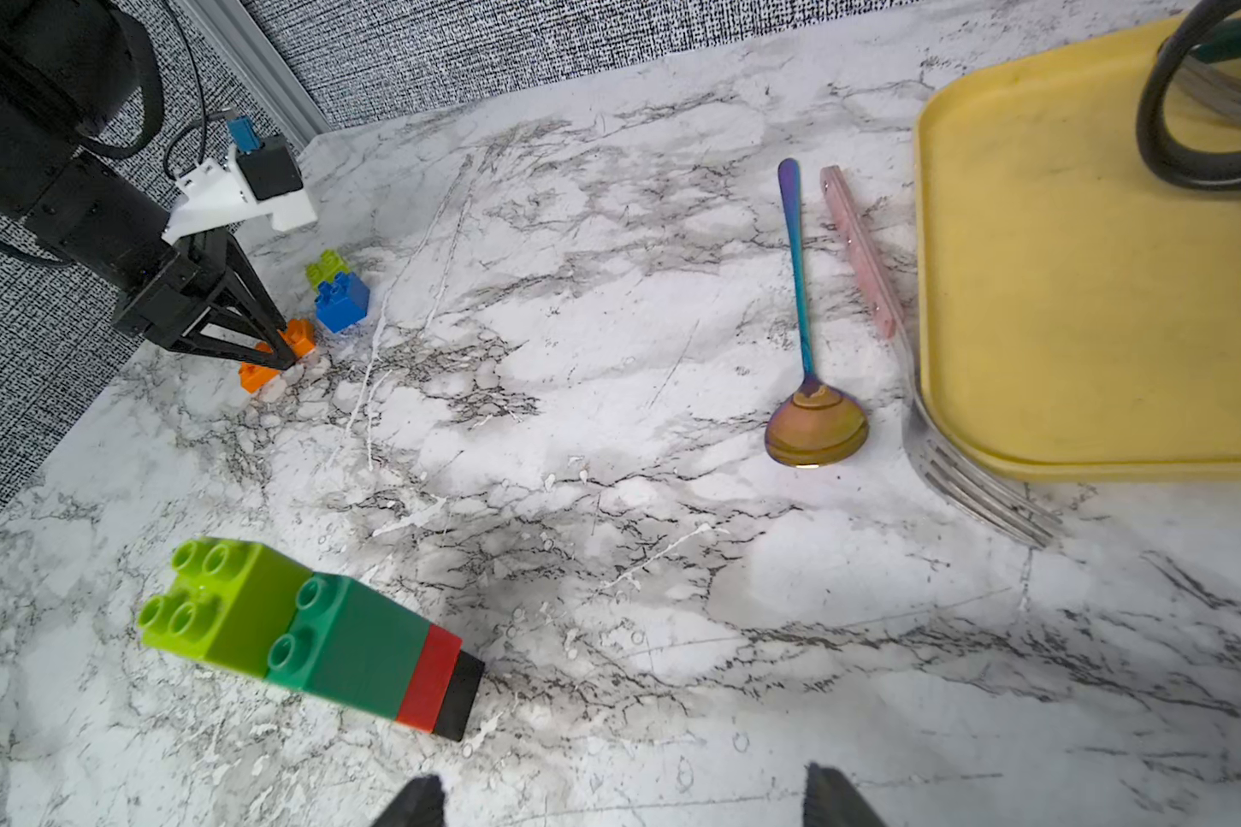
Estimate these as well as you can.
Q1. What gripper opening do I need for the lime brick at (225,611)?
A1. 34 mm or so.

Q2. How far into the scene is the spoon at (818,425), counting from the camera?
A2. I'd say 227 mm.

Q3. Length of the straight line joining the lime brick at (225,611) and the spoon at (818,425)?
A3. It's about 206 mm.

Q4. Depth estimate for the lime brick at (225,611), please.
A4. It's 156 mm away.

